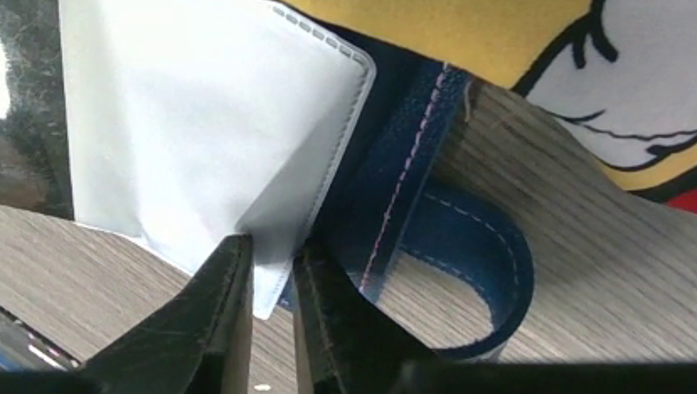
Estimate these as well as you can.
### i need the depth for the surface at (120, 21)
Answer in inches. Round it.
~5 in

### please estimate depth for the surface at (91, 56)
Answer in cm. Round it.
~12 cm

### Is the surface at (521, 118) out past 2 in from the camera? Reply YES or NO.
YES

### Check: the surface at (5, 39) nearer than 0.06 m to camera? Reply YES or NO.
NO

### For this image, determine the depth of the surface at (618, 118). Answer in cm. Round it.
~8 cm

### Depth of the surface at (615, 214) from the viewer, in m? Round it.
~0.11 m

